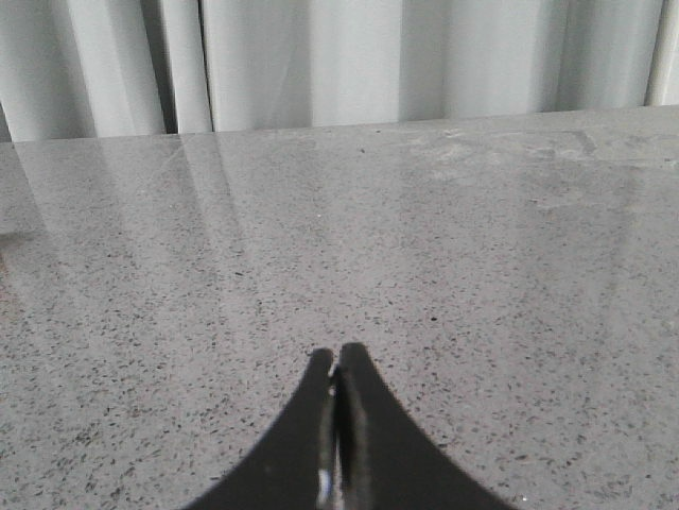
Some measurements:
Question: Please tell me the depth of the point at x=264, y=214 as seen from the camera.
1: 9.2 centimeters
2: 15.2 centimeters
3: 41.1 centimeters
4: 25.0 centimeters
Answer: 3

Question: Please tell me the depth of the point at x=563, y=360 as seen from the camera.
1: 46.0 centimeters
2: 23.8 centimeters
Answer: 2

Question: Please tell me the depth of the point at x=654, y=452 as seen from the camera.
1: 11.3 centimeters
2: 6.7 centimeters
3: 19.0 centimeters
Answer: 3

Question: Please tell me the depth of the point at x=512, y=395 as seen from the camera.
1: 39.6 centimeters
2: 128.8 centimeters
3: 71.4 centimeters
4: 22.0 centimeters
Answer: 4

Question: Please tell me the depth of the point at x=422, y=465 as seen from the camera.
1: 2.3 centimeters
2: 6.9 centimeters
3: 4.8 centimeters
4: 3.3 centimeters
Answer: 2

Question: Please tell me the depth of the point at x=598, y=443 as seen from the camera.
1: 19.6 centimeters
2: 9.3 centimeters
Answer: 1

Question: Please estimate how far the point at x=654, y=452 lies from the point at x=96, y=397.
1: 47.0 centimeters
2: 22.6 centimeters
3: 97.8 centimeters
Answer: 2

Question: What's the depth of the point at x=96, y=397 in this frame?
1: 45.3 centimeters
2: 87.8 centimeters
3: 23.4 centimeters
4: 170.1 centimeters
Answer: 3

